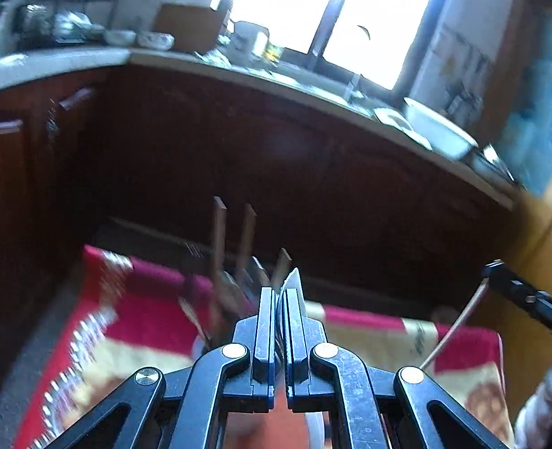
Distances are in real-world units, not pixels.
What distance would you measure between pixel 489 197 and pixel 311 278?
0.91 meters

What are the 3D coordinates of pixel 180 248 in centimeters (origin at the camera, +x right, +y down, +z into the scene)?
(-41.8, 10.4, 117.2)

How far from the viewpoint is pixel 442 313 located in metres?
1.04

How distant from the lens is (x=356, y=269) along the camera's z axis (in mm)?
1220

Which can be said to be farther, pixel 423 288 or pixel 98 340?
pixel 423 288

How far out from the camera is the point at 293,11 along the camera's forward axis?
1187 millimetres

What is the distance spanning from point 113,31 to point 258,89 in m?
0.80

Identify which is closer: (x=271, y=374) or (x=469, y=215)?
(x=271, y=374)

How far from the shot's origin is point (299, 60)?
1.31 m

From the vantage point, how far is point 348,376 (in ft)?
0.22

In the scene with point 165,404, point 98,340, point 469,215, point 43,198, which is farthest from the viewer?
point 469,215

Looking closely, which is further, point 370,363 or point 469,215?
point 469,215

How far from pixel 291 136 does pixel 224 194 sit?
1.093 ft

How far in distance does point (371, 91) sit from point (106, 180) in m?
1.40

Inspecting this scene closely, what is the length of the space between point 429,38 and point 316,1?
65.7 centimetres

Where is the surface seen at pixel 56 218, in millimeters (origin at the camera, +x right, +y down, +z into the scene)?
(-705, -25, 693)

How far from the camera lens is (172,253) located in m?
1.13

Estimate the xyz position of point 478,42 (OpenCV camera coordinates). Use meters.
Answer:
(1.194, -1.089, 1.047)

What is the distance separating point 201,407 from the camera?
5.7 centimetres

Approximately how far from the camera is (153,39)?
897mm

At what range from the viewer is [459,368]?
16.45 inches

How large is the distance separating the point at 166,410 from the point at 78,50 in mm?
927

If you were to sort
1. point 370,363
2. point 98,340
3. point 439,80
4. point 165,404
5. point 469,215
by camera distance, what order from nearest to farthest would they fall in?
point 165,404 → point 98,340 → point 370,363 → point 469,215 → point 439,80
